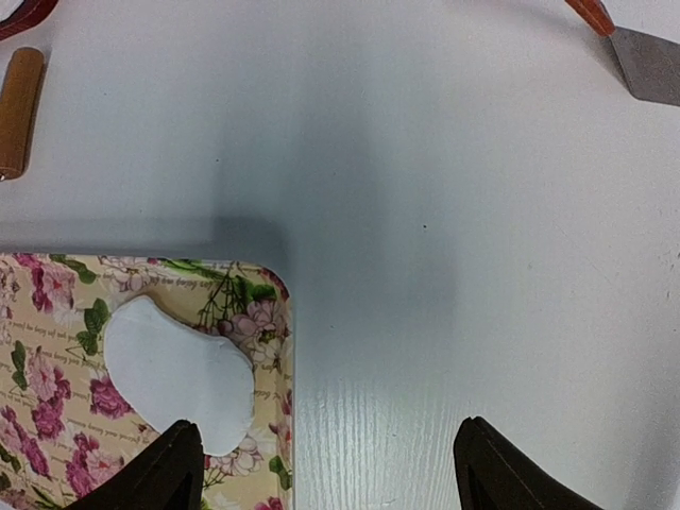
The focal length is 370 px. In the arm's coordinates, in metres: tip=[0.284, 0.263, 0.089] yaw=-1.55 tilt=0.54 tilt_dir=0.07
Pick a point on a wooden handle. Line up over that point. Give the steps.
Wooden handle: at (593, 15)
Going straight down, the gripper lands at: (341, 367)
Error right in the picture: about 0.148 m
Error up in the picture: about 0.193 m
Picture right, in the arm's axes = (cos(yaw), sin(yaw)) = (cos(-1.55), sin(-1.55)) = (0.021, -1.000)
Picture up, in the arm's axes = (-sin(yaw), cos(yaw)) = (1.000, 0.021)
Move = error right * picture right + error up * picture up = 0.148 * (0.021, -1.000) + 0.193 * (1.000, 0.021) = (0.196, -0.144) m
Target = tip + move = (0.284, 0.263) + (0.196, -0.144) = (0.480, 0.119) m
Length of the move = sqrt(0.196^2 + (-0.144)^2) = 0.243 m
Lined up already (within 0.02 m)? 0.243 >= 0.02, so no
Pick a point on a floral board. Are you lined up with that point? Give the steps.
Floral board: at (71, 432)
Going straight down, the gripper lands at: (341, 367)
Error right in the picture: about -0.182 m
Error up in the picture: about -0.061 m
Picture right, in the arm's axes = (cos(yaw), sin(yaw)) = (cos(-1.55), sin(-1.55)) = (0.021, -1.000)
Picture up, in the arm's axes = (-sin(yaw), cos(yaw)) = (1.000, 0.021)
Move = error right * picture right + error up * picture up = -0.182 * (0.021, -1.000) + (-0.061) * (1.000, 0.021) = (-0.065, 0.181) m
Target = tip + move = (0.284, 0.263) + (-0.065, 0.181) = (0.219, 0.444) m
Length of the move = sqrt((-0.065)^2 + 0.181^2) = 0.192 m
Lined up (within 0.02 m)? 0.192 >= 0.02, so no
